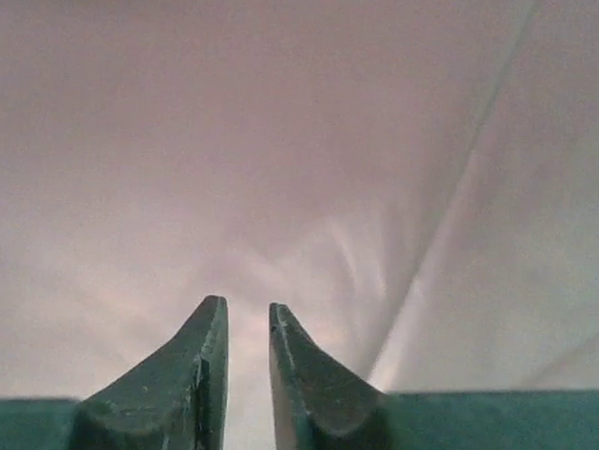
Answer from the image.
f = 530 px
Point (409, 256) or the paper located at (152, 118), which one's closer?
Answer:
It looks like the paper located at (152, 118) is nearer.
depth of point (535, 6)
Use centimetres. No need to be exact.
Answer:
Around 27 cm.
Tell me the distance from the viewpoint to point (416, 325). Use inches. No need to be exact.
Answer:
12 in or so.
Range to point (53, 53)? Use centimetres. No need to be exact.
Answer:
Roughly 18 cm from the viewpoint.
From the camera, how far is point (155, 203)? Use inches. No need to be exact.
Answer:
About 9 in from the camera.
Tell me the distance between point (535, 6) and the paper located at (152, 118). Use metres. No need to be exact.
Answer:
It comes to 0.19 m.
